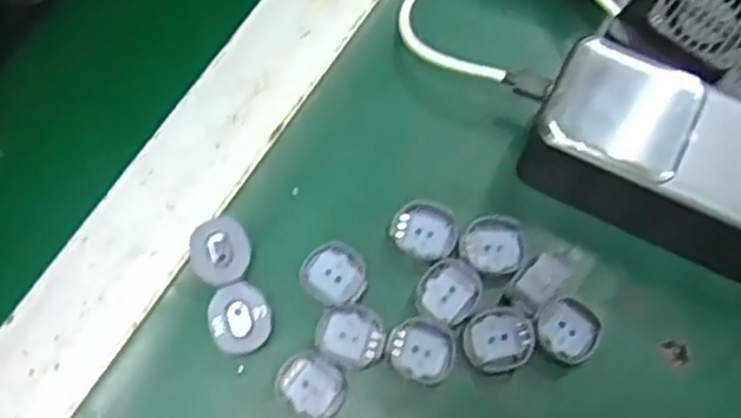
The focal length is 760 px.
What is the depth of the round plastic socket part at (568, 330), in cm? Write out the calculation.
Opposite edges: (568, 297), (568, 364)
Physical span ~ 2.9 cm
Span in pixels = 364 - 297 = 67 px
Depth = focal length * physical span / span in pixels = 760 * 2.9 / 67 = 32.9 cm
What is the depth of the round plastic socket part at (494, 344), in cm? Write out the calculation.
Opposite edges: (462, 340), (535, 340)
Physical span ~ 3.1 cm
Span in pixels = 535 - 462 = 73 px
Depth = focal length * physical span / span in pixels = 760 * 3.1 / 73 = 32.3 cm
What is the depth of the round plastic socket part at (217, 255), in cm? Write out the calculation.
Opposite edges: (221, 216), (221, 285)
Physical span ~ 3.0 cm
Span in pixels = 285 - 216 = 69 px
Depth = focal length * physical span / span in pixels = 760 * 3.0 / 69 = 33.0 cm
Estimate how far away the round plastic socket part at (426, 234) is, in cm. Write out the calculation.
Opposite edges: (388, 230), (456, 230)
Physical span ~ 3.0 cm
Span in pixels = 456 - 388 = 68 px
Depth = focal length * physical span / span in pixels = 760 * 3.0 / 68 = 33.5 cm
